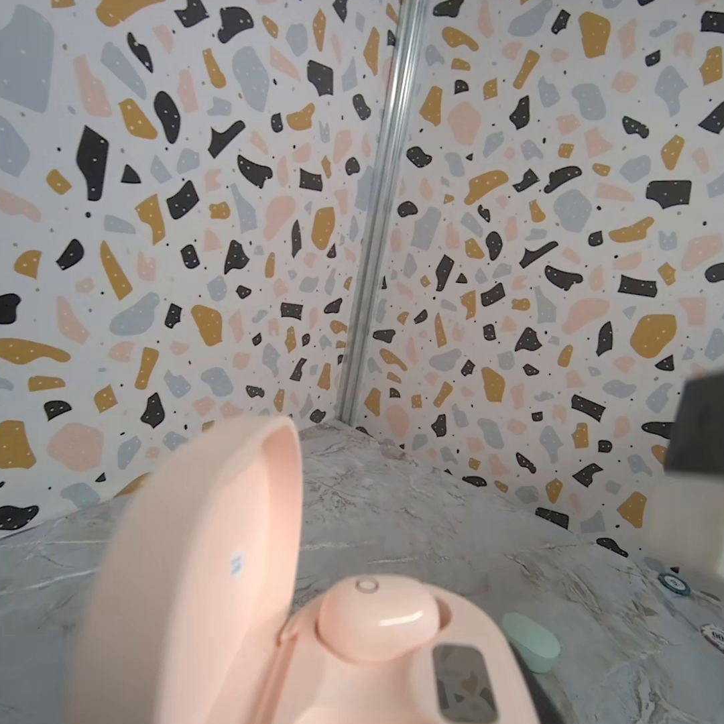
estimated depth of the pink charging case: 63mm.
the pink charging case at x=421, y=723 ↔ the pink earbud at x=377, y=620 distance: 18mm.
estimated width of the pink earbud: 15mm.
the pink earbud longest dimension: 22mm.
